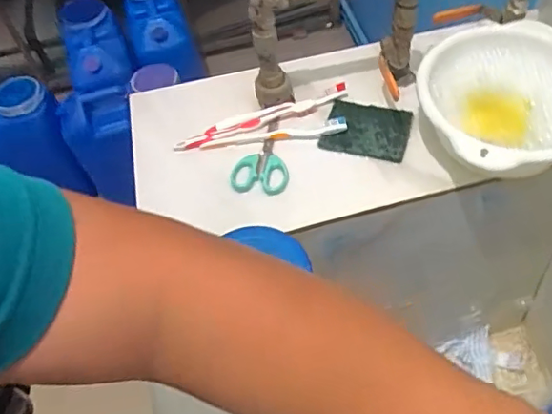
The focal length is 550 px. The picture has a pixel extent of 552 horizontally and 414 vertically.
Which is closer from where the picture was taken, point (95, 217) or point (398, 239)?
point (95, 217)

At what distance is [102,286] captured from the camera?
270 millimetres

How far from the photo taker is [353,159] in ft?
2.09

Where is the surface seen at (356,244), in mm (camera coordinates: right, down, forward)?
(98, 45, 661)

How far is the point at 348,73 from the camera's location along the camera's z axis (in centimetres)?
72.8

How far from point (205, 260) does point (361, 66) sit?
1.669ft

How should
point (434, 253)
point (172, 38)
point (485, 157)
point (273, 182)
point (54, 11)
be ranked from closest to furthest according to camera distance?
point (485, 157), point (273, 182), point (434, 253), point (172, 38), point (54, 11)

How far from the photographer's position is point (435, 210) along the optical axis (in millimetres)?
626

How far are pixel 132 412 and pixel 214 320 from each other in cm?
64.2

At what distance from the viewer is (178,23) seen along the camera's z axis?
5.286 ft

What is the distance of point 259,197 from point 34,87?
1.06 m

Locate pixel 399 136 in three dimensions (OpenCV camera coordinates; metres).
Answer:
(0.149, -0.084, 0.639)

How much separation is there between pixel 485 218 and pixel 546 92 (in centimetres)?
16.8

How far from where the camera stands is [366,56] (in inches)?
28.60

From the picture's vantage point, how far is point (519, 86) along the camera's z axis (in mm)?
612

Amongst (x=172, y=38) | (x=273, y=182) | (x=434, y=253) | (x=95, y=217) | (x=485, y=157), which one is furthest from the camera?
(x=172, y=38)

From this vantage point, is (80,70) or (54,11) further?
(54,11)

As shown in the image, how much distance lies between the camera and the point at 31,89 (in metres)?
1.46

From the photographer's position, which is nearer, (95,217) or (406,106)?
(95,217)

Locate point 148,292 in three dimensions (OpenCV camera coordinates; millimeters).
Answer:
(-61, 41, 278)

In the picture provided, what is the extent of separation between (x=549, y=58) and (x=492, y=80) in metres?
0.07

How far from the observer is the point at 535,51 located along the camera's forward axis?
2.001 feet

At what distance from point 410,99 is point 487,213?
0.567ft
